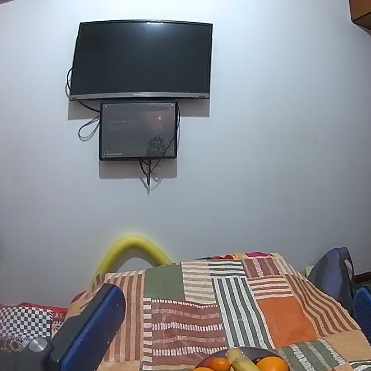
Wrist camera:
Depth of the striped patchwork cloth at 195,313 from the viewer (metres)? It's 0.643 metres away.
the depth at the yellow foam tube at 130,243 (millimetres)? About 1434 millimetres.
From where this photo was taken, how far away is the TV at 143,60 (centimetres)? The camera is 130.7 centimetres from the TV at 143,60.
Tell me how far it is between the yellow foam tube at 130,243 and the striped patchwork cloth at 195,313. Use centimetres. roughly 85.1 centimetres
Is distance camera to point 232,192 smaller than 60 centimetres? No.
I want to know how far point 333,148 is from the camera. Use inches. Point 333,148 sits about 63.0 inches away.
